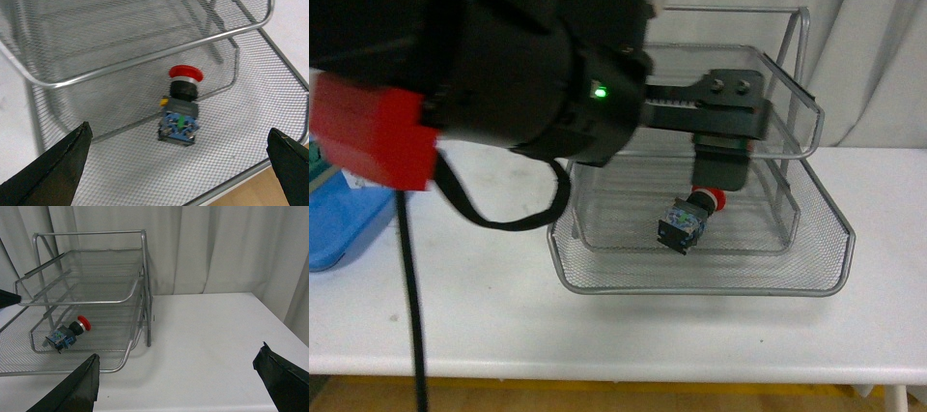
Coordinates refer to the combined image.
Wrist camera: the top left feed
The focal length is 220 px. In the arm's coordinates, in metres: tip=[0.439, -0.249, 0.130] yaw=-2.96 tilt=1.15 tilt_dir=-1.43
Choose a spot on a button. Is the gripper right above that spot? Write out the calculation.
Button: at (181, 110)
Going straight down, the gripper lands at: (144, 192)
Offset right in the image ≈ 0.026 m
Offset up in the image ≈ 0.058 m
Image right, in the arm's axes = (cos(yaw), sin(yaw)) = (cos(-2.96), sin(-2.96)) = (-0.984, -0.181)
Image up, in the arm's axes = (-sin(yaw), cos(yaw)) = (0.181, -0.984)
Move = offset right * image right + offset up * image up = 0.026 * (-0.984, -0.181) + 0.058 * (0.181, -0.984) = (-0.015, -0.062) m
New position = tip + move = (0.439, -0.249) + (-0.015, -0.062) = (0.424, -0.311) m
Length of the move = sqrt((-0.015)^2 + (-0.062)^2) = 0.064 m
Lined up (within 0.02 m)? 0.064 >= 0.02, so no
